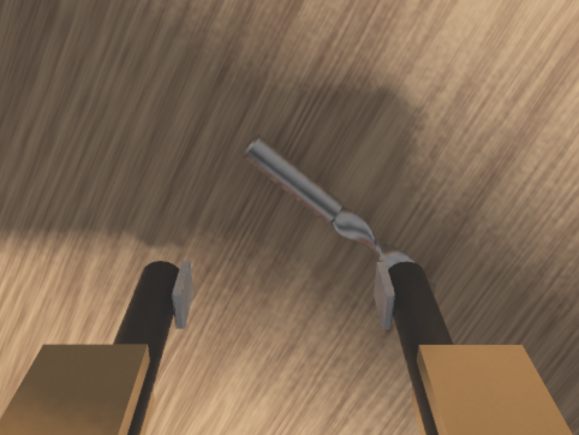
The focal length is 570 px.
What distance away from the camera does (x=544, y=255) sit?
0.553ft

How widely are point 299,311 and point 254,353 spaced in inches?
0.82

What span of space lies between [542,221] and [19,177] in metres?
0.148

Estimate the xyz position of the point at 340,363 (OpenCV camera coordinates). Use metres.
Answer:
(0.016, 0.046, 0.183)

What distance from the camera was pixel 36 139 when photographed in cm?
15.5

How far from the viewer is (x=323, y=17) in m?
0.143

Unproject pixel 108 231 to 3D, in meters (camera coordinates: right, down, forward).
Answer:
(-0.052, 0.004, 0.165)

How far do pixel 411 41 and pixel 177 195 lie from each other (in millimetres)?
75

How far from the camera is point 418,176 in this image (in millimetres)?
159

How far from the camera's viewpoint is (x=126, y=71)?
14.8cm

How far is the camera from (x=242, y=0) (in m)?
0.142

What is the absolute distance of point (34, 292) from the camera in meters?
0.172

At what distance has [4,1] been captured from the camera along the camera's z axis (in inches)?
5.57

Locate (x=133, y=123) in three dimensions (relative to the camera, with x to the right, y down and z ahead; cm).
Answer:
(-4.2, -2.5, 15.3)

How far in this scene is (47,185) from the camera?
160mm
